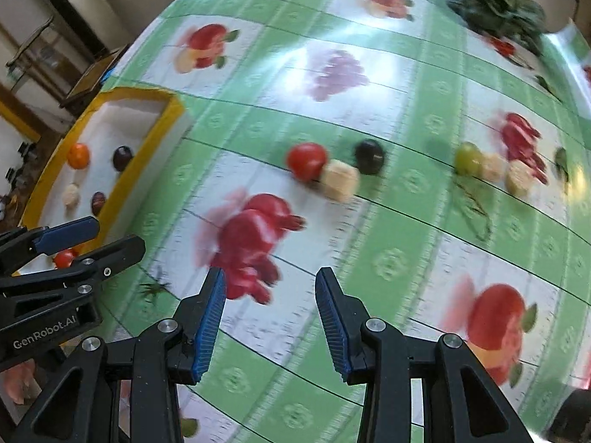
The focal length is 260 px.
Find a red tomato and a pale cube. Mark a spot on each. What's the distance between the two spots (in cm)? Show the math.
Red tomato: at (307, 160), depth ≈ 19.2 cm
Pale cube: at (340, 179), depth ≈ 17.6 cm
Offset in the image plane ≈ 2.6 cm
Depth offset = 19.2 − 17.6 = 1.6 cm
Straight-line distance = √(offset in the image plane² + depth offset²) = √(2.6² + 1.6²) = 3.1 cm
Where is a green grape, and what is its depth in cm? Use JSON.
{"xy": [469, 158], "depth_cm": 15.8}
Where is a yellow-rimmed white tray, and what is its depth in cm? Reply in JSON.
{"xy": [174, 114], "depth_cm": 24.6}
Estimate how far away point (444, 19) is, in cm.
25.5
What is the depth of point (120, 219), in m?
0.226
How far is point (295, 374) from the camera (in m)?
0.155
